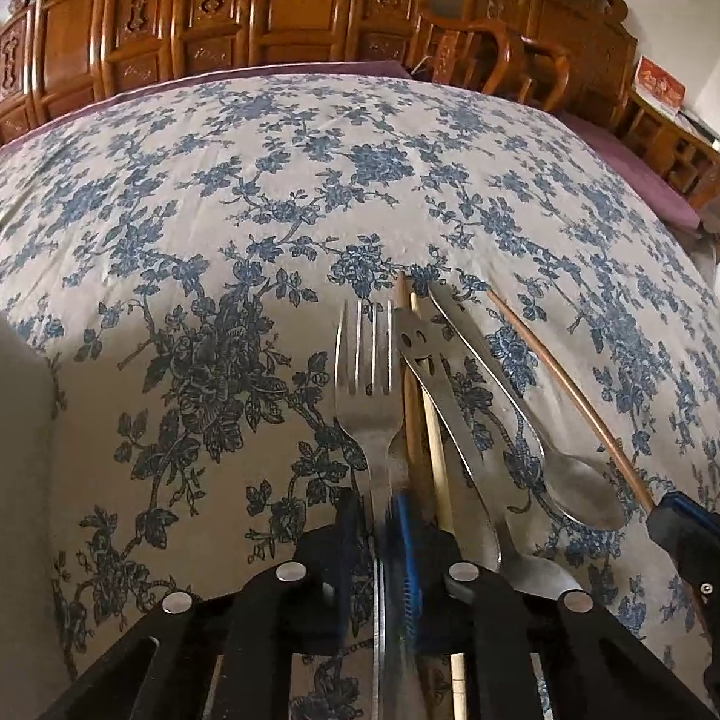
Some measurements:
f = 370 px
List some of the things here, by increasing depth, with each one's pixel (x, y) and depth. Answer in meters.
silver metal spoon: [539, 576]; 0.126 m
wooden chopstick: [420, 475]; 0.137 m
silver metal spoon: [583, 494]; 0.144 m
purple seat cushion: [625, 156]; 0.694 m

